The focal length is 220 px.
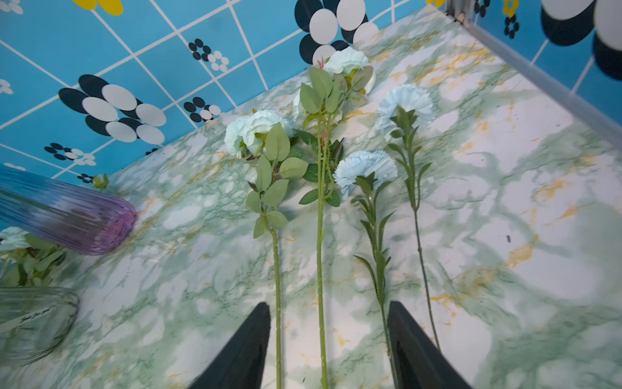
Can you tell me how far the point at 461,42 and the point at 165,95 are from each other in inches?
22.73

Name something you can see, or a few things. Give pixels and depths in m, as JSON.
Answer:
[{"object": "green-veined marble-patterned table", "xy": [504, 202], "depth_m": 0.213}]

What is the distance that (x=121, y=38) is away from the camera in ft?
1.281

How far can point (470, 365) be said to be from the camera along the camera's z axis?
168 mm

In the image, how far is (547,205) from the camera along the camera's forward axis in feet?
0.655

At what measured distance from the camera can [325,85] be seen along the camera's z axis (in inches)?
11.70

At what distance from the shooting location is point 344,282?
0.231 metres

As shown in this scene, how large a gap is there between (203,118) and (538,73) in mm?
641

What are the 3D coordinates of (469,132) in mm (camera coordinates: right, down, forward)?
(176, -66, 263)

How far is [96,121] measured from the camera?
19.15 inches

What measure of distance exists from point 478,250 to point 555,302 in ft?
0.190

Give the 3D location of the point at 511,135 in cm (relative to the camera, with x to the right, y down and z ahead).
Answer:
(21.0, -5.7, 24.3)

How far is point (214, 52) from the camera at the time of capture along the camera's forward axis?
430mm

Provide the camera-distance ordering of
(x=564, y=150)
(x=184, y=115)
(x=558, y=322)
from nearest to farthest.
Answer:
(x=558, y=322), (x=564, y=150), (x=184, y=115)

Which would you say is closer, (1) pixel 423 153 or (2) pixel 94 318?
(1) pixel 423 153

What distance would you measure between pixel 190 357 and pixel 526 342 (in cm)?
32.8

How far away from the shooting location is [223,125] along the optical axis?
1.601ft

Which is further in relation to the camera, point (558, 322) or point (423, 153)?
point (423, 153)
